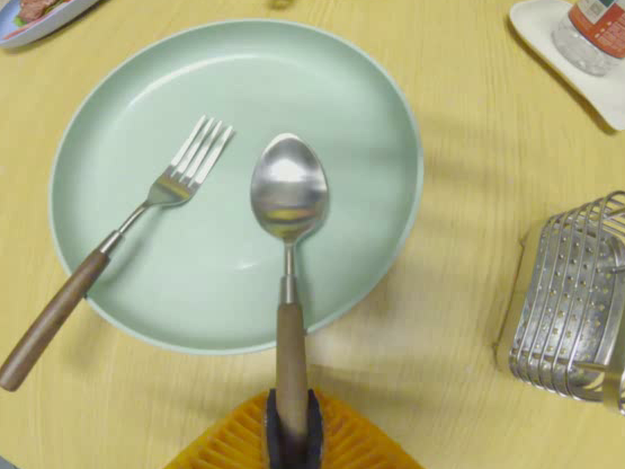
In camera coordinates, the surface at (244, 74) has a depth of 0.203 m.
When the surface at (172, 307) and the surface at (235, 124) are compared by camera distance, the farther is the surface at (235, 124).
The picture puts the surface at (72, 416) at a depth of 0.162 m.
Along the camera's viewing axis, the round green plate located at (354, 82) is 0.192 m out.
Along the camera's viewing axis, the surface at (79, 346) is 0.171 m out.
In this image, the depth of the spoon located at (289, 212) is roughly 0.174 m.
